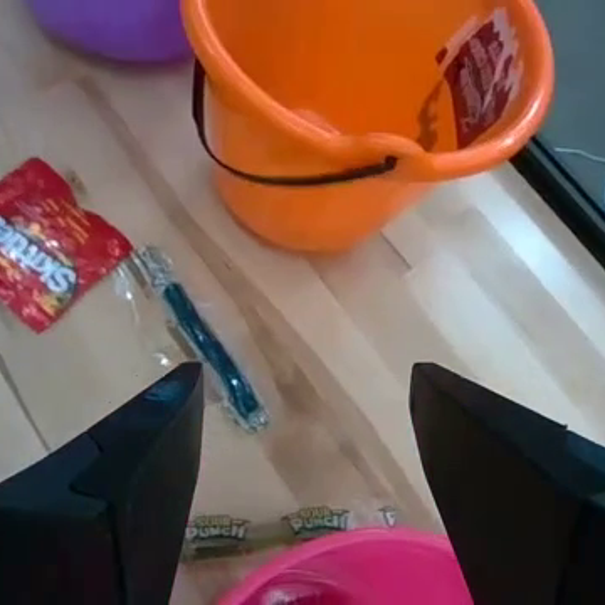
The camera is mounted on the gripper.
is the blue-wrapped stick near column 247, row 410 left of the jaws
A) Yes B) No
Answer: A)
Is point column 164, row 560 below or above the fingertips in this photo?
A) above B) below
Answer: B)
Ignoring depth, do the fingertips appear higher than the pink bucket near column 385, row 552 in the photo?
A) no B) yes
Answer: B)
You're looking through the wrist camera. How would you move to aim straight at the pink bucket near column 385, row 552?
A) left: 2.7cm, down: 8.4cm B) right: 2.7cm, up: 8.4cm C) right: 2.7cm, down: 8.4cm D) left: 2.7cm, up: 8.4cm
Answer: C)
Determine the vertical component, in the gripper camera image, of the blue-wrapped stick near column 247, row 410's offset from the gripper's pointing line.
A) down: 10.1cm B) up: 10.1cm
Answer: A)
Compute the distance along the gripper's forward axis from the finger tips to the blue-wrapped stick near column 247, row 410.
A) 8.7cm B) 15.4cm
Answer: B)
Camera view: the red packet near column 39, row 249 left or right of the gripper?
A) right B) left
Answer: B)
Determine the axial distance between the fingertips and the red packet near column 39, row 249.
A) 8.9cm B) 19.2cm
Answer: B)
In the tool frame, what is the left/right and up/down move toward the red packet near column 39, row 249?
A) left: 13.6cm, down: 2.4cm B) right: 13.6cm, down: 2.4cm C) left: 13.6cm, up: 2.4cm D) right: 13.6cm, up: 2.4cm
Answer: A)
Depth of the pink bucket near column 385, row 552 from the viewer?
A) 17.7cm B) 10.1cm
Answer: A)
